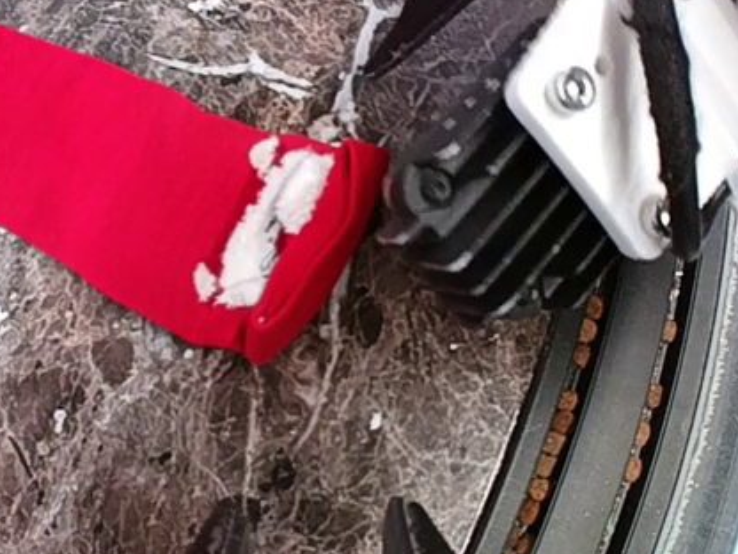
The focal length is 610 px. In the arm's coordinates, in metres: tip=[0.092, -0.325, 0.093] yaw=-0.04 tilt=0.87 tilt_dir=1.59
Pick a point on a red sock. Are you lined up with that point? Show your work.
Red sock: at (71, 151)
Going straight down, the gripper lands at: (334, 508)
Offset right in the image ≈ -0.096 m
Offset up in the image ≈ 0.125 m
Image right, in the arm's axes = (cos(yaw), sin(yaw)) = (cos(-0.04), sin(-0.04)) = (0.999, -0.040)
Image up, in the arm's axes = (-sin(yaw), cos(yaw)) = (0.040, 0.999)
Move = offset right × image right + offset up × image up = -0.096 × (0.999, -0.040) + 0.125 × (0.040, 0.999) = (-0.091, 0.129) m
Goal = tip + move = (0.092, -0.325) + (-0.091, 0.129) = (0.001, -0.196) m
Distance to move = √((-0.091)² + 0.129²) = 0.158 m
Lined up (within 0.02 m)? 0.158 ≥ 0.02, so no
